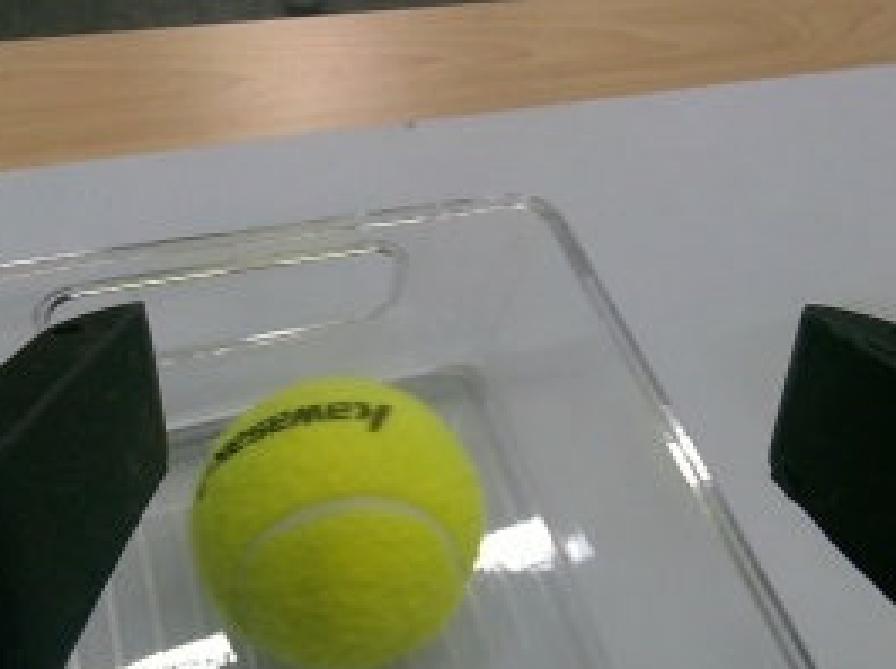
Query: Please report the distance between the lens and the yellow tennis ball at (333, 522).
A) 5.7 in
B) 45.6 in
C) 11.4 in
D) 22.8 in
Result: A) 5.7 in
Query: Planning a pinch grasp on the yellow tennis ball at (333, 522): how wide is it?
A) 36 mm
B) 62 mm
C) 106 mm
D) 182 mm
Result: B) 62 mm
